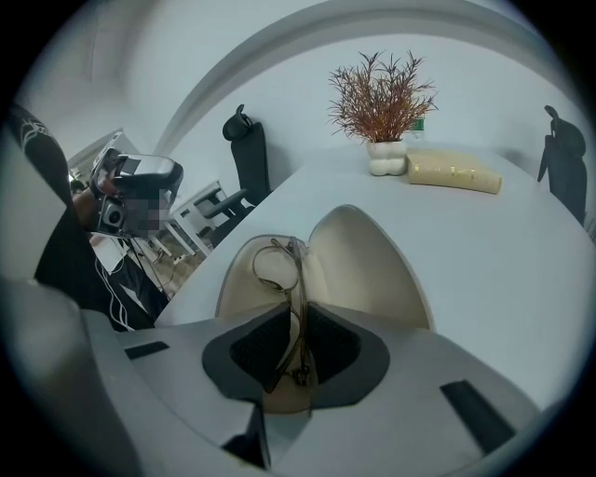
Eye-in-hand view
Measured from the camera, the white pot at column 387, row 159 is 27 cm away.
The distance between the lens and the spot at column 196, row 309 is 16 cm.
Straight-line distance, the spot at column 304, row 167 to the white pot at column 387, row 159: 35 cm.
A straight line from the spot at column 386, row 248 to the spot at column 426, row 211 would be 17 cm long.
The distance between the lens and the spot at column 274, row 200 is 36 cm.
